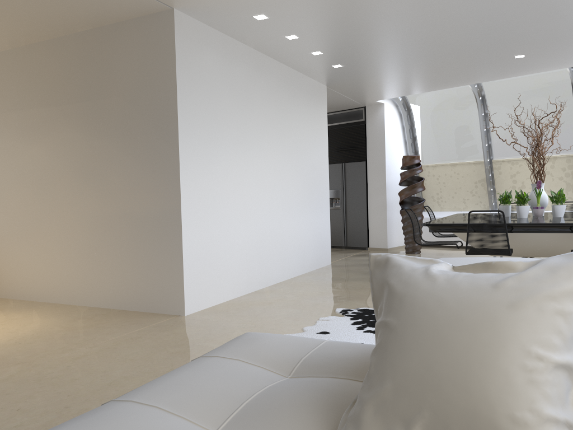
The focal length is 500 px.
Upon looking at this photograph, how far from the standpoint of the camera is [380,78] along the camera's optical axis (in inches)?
300

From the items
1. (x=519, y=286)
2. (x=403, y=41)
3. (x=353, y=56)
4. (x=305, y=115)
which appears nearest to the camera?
(x=519, y=286)

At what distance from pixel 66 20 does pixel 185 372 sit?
437 cm

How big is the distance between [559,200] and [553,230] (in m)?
1.24

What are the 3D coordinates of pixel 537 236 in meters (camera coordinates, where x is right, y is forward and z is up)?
(2.78, 5.50, -0.24)

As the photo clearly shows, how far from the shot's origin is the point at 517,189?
31.0 feet

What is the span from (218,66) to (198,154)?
3.42 ft

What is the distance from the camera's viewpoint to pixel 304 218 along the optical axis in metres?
7.22

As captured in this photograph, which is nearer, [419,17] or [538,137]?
[419,17]

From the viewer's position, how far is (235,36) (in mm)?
5500

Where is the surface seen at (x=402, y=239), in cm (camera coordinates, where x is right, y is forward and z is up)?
(238, 1024, -51)

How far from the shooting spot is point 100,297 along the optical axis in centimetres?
523

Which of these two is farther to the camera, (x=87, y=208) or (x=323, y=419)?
(x=87, y=208)

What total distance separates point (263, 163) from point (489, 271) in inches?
199

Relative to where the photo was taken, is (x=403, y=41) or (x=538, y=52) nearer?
(x=403, y=41)

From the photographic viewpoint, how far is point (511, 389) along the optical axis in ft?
3.13

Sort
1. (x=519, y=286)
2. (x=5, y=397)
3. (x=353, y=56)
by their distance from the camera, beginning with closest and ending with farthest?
(x=519, y=286)
(x=5, y=397)
(x=353, y=56)

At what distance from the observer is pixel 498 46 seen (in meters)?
6.17

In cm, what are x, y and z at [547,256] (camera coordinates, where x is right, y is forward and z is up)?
(305, 580, -48)

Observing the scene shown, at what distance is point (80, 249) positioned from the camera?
5.33 metres

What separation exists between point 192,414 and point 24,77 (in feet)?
17.7

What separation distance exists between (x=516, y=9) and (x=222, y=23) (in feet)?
9.66

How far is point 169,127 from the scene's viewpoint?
4.72 metres
